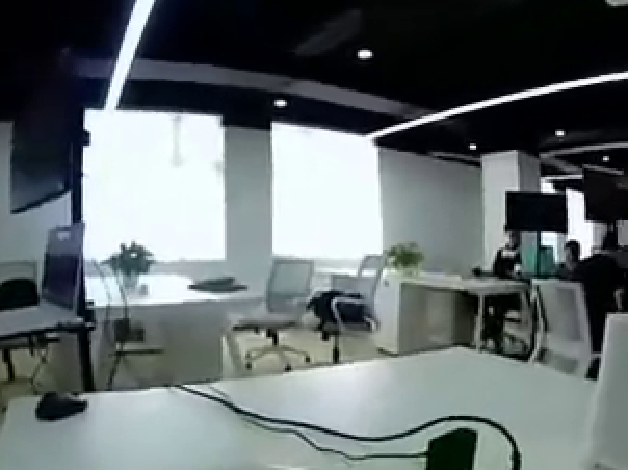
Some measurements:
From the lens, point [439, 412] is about 72.1cm away.
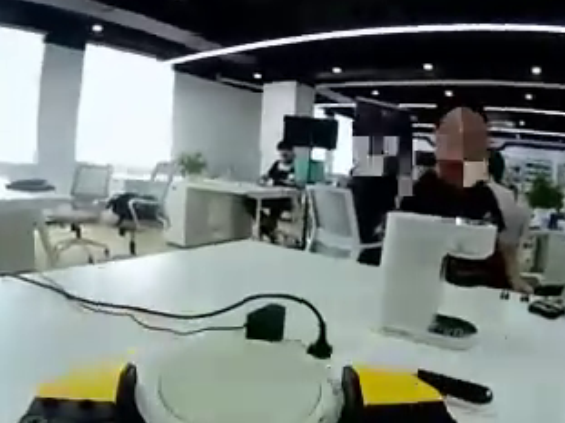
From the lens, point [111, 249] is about 350.0cm away.
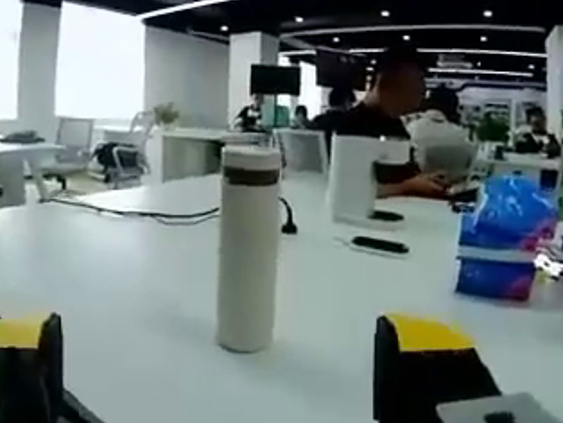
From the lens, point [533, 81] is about 539.0cm away.
